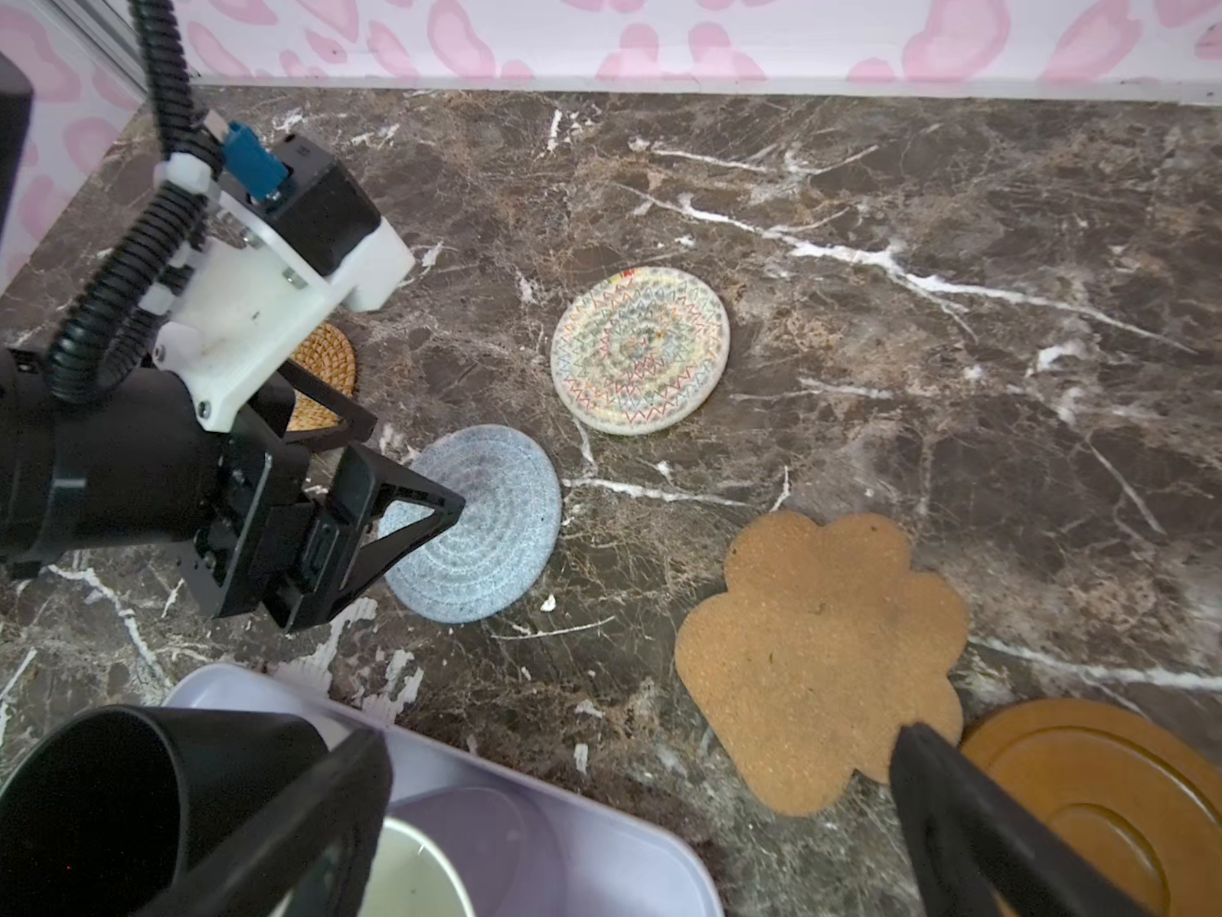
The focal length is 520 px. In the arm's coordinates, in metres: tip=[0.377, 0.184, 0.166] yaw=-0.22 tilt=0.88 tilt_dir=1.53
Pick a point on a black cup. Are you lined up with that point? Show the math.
Black cup: pixel (134, 790)
Going straight down, the gripper lands at: (705, 714)
Error right in the picture ≈ -0.221 m
Error up in the picture ≈ -0.022 m
Picture right, in the arm's axes = (cos(yaw), sin(yaw)) = (cos(-0.22), sin(-0.22)) = (0.976, -0.218)
Picture up, in the arm's axes = (-sin(yaw), cos(yaw)) = (0.218, 0.976)
Move = error right × picture right + error up × picture up = -0.221 × (0.976, -0.218) + (-0.022) × (0.218, 0.976) = (-0.220, 0.027) m
Goal = tip + move = (0.377, 0.184) + (-0.220, 0.027) = (0.157, 0.211) m
Length of the move = √((-0.220)² + 0.027²) = 0.222 m
Lined up (within 0.02 m)? 0.222 ≥ 0.02, so no
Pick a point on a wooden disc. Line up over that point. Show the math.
Wooden disc: pixel (1114, 783)
Going straight down, the gripper lands at: (705, 714)
Error right in the picture ≈ 0.151 m
Error up in the picture ≈ -0.021 m
Picture right, in the arm's axes = (cos(yaw), sin(yaw)) = (cos(-0.22), sin(-0.22)) = (0.976, -0.218)
Picture up, in the arm's axes = (-sin(yaw), cos(yaw)) = (0.218, 0.976)
Move = error right × picture right + error up × picture up = 0.151 × (0.976, -0.218) + (-0.021) × (0.218, 0.976) = (0.143, -0.053) m
Goal = tip + move = (0.377, 0.184) + (0.143, -0.053) = (0.520, 0.131) m
Length of the move = √(0.143² + (-0.053)²) = 0.153 m
Lined up already (within 0.02 m)? 0.153 ≥ 0.02, so no
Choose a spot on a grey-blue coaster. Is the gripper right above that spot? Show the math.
Grey-blue coaster: pixel (481, 563)
Going straight down, the gripper lands at: (705, 714)
Error right in the picture ≈ -0.115 m
Error up in the picture ≈ 0.070 m
Picture right, in the arm's axes = (cos(yaw), sin(yaw)) = (cos(-0.22), sin(-0.22)) = (0.976, -0.218)
Picture up, in the arm's axes = (-sin(yaw), cos(yaw)) = (0.218, 0.976)
Move = error right × picture right + error up × picture up = -0.115 × (0.976, -0.218) + 0.070 × (0.218, 0.976) = (-0.097, 0.093) m
Goal = tip + move = (0.377, 0.184) + (-0.097, 0.093) = (0.280, 0.277) m
Length of the move = √((-0.097)² + 0.093²) = 0.134 m
Lined up (within 0.02 m)? 0.134 ≥ 0.02, so no
